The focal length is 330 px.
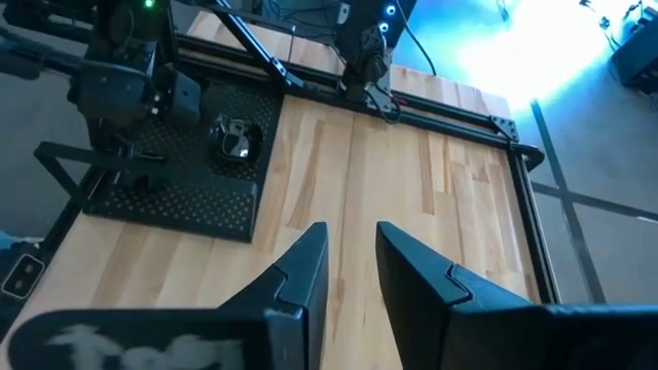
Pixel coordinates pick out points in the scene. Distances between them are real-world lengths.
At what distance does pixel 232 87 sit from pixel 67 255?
38.2cm

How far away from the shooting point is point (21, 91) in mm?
1465

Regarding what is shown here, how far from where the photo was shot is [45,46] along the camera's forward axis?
0.34 meters

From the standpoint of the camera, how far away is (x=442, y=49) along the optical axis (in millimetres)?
2505

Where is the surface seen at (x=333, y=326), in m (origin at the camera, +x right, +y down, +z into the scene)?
(0.008, 0.197, 0.460)

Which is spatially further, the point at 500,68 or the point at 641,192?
the point at 500,68

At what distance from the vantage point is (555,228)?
1794mm

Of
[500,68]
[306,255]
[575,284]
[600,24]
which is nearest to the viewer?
[306,255]

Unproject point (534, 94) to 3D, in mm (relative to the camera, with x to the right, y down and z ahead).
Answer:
(1527, -660, 2460)

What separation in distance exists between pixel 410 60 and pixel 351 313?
2152 millimetres

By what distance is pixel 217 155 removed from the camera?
21.86 inches

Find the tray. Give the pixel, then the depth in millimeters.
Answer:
[170,170], 357 millimeters

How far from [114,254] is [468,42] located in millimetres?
2880

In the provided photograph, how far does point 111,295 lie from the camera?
41.9 centimetres

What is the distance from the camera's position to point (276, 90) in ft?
2.16

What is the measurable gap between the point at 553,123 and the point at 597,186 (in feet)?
1.68

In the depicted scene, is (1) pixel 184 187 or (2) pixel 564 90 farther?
(2) pixel 564 90

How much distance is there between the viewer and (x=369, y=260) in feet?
1.72
